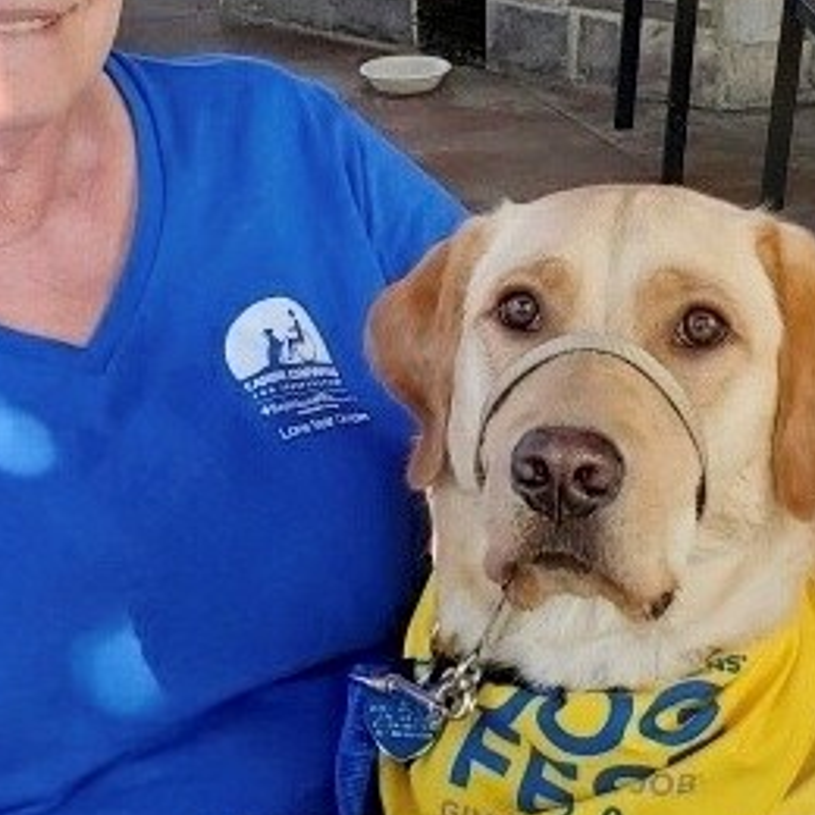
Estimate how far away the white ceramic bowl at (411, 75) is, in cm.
609.8
